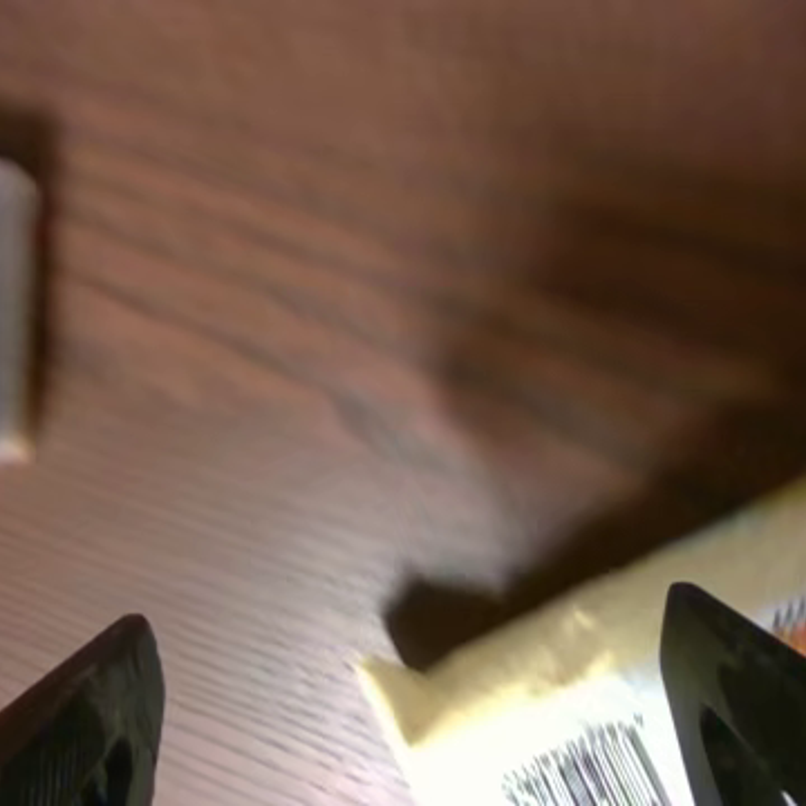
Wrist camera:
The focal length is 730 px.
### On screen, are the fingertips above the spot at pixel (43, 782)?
yes

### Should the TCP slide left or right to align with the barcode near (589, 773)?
right

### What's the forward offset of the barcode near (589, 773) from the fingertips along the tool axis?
approximately 1.2 centimetres

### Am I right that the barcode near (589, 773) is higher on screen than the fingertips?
no

